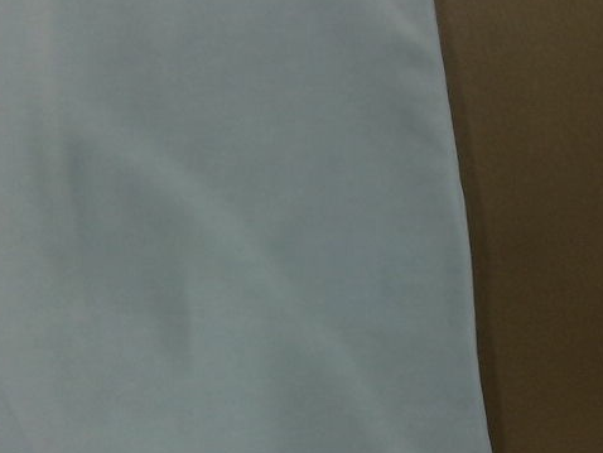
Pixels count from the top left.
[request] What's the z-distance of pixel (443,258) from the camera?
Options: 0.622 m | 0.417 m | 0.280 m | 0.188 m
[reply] 0.188 m
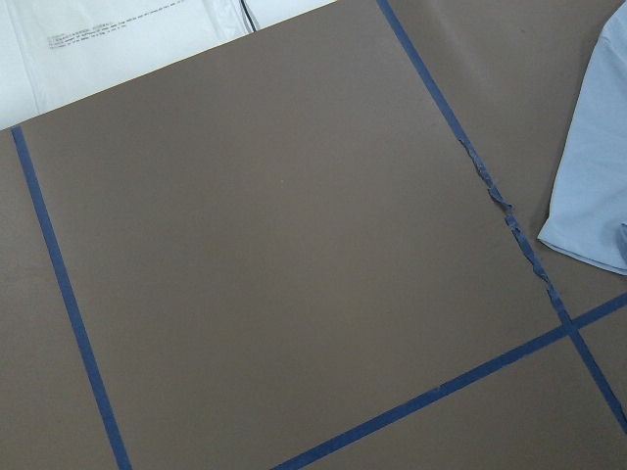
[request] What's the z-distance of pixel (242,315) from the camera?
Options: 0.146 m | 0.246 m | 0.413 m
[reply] 0.413 m
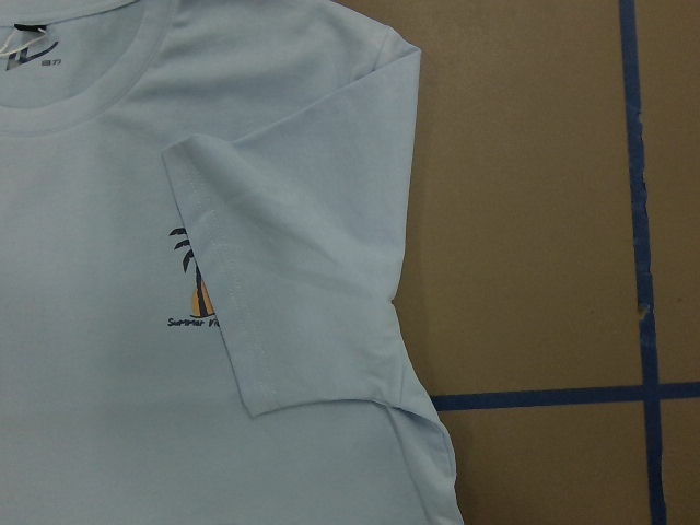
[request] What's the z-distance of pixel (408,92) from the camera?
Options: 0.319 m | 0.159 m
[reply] 0.319 m
